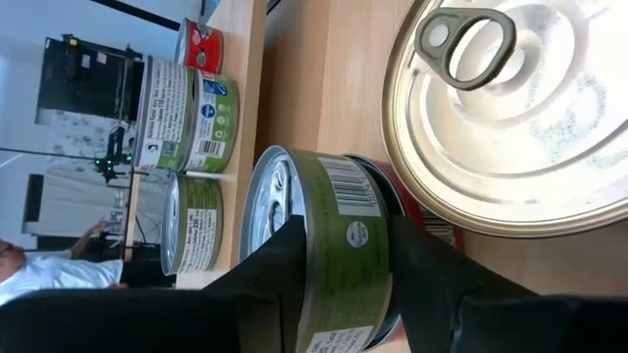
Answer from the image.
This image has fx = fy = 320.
What's the range from the camera to the green-labelled tuna can located at (338,244)?
[A] 0.8 feet [B] 0.2 feet [C] 0.5 feet [D] 0.3 feet
[D] 0.3 feet
What's the range from the camera to point (332,93)?
[A] 0.1 feet [B] 0.4 feet [C] 0.2 feet [D] 0.7 feet
[D] 0.7 feet
What's the range from the camera to point (410,228)?
[A] 0.6 feet [B] 0.3 feet [C] 0.2 feet [D] 0.1 feet
[B] 0.3 feet
What's the range from the camera to point (151,221)?
[A] 4.7 feet [B] 9.4 feet
[B] 9.4 feet
What's the range from the camera to point (122,175)?
[A] 19.1 feet [B] 9.7 feet
[B] 9.7 feet
